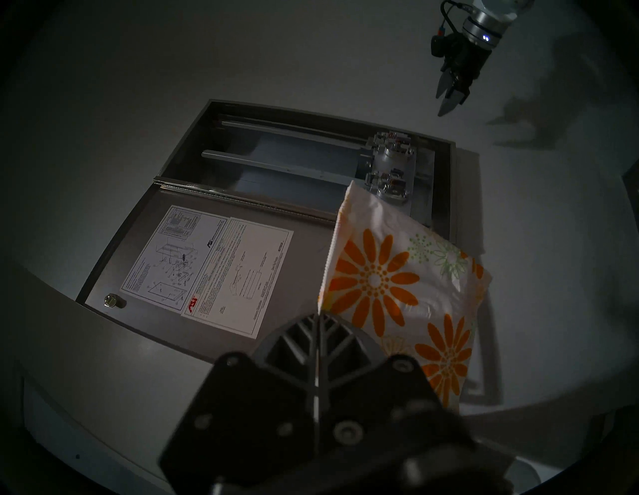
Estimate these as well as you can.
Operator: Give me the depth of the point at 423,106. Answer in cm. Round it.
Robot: About 69 cm.
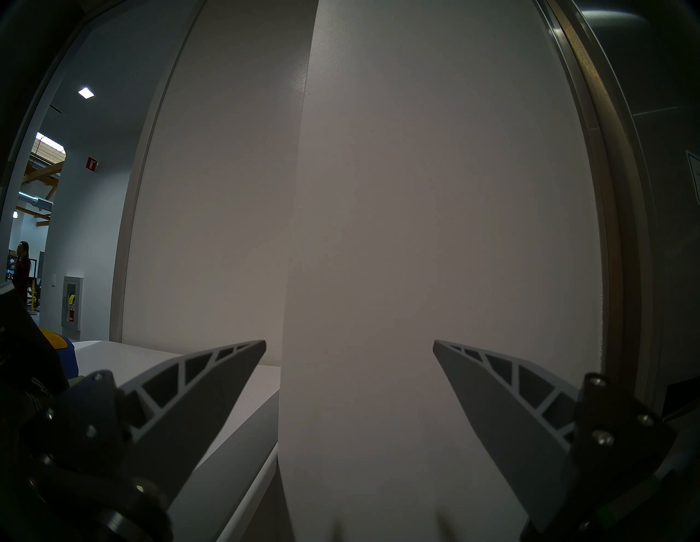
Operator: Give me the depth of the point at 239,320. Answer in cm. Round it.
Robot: About 49 cm.
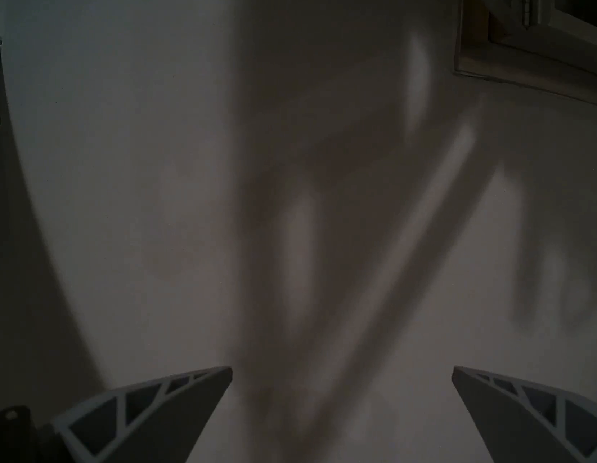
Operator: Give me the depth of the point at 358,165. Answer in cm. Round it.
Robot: About 23 cm.
